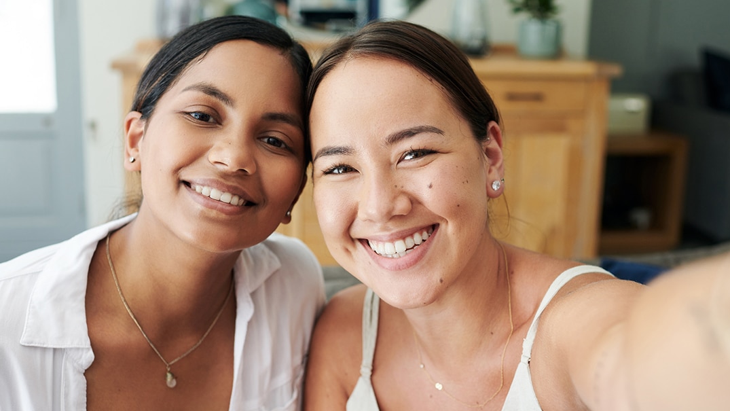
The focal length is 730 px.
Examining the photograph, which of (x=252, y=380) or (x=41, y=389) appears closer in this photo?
(x=41, y=389)

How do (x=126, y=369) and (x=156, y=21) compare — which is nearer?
(x=126, y=369)

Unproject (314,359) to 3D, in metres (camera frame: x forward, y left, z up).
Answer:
(1.49, 0.10, -0.31)

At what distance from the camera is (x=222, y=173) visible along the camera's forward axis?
4.03 feet

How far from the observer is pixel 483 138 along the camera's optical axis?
1304mm

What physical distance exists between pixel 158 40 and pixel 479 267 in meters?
2.69

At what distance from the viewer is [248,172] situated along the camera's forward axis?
4.05ft

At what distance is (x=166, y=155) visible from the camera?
1.25 meters

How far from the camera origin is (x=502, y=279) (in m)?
1.37

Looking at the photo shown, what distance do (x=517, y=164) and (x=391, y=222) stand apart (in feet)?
8.50

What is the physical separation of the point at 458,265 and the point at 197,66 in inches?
22.7

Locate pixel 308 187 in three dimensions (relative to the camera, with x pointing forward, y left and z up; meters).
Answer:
(3.32, 0.26, 0.08)

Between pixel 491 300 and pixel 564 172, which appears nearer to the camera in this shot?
pixel 491 300

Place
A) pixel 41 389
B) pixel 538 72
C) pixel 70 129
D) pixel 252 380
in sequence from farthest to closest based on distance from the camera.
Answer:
pixel 70 129 > pixel 538 72 > pixel 252 380 > pixel 41 389

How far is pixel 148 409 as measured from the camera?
1355 millimetres

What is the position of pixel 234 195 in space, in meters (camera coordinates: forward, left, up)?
(1.24, 0.22, 0.02)

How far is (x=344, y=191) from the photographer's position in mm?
1204

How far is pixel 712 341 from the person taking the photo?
55cm

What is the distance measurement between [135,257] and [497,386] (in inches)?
28.1

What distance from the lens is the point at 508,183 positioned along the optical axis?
364cm

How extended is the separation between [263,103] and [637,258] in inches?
51.5

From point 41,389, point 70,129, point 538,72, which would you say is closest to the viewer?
point 41,389

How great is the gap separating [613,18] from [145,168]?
15.0 ft
